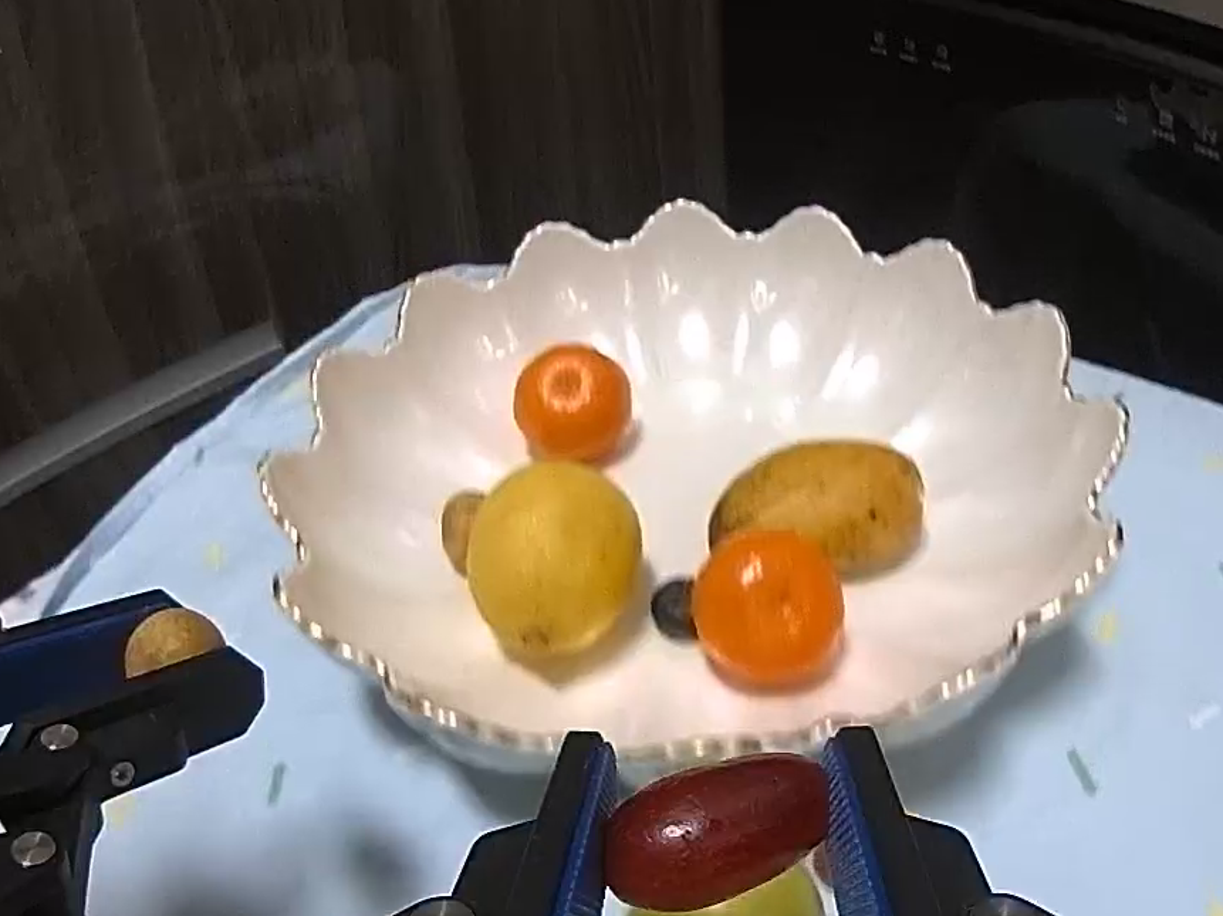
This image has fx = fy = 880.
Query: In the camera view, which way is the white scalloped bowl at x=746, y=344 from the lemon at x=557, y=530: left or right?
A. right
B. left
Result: A
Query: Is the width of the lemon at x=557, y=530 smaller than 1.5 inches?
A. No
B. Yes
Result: A
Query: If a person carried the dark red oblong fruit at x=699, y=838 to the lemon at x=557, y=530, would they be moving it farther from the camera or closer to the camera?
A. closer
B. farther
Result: B
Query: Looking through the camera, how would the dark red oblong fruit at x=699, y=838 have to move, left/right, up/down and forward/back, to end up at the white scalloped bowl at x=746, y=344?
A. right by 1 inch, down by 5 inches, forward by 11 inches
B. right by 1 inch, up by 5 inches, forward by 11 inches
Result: B
